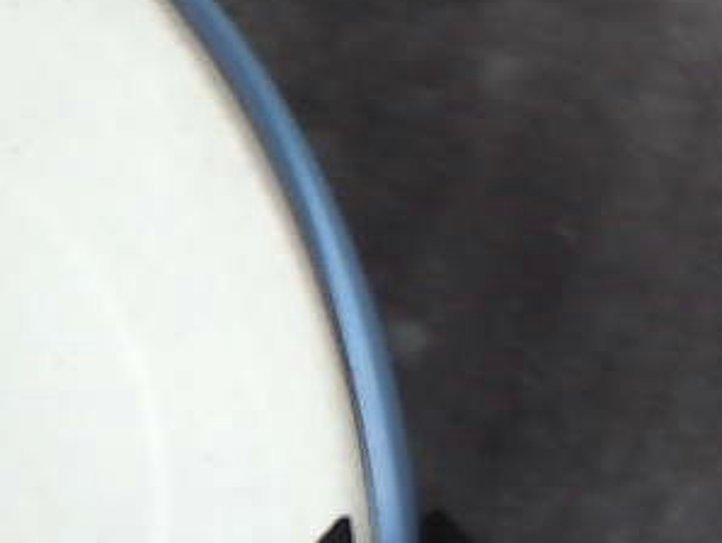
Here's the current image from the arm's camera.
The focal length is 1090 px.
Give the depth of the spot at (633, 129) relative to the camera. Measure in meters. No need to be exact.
0.19m.
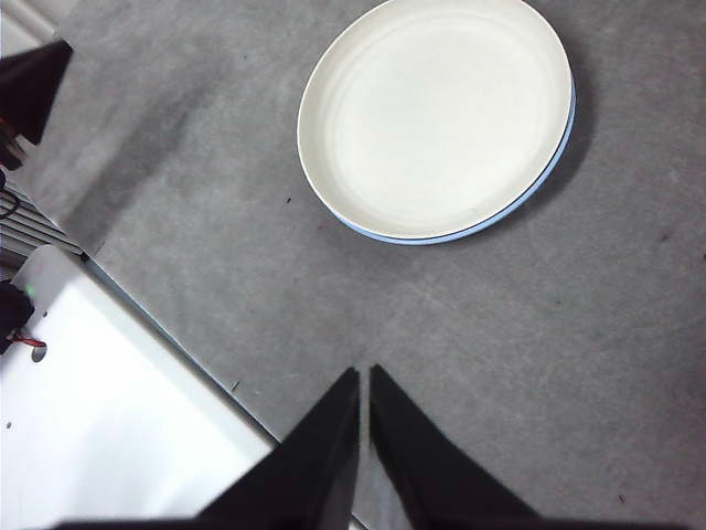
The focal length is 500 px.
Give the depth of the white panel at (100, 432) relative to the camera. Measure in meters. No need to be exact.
0.42m.
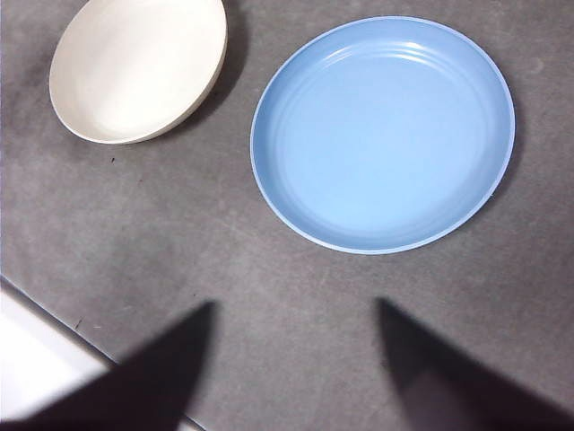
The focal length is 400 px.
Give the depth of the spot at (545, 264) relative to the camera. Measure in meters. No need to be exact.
0.28m.
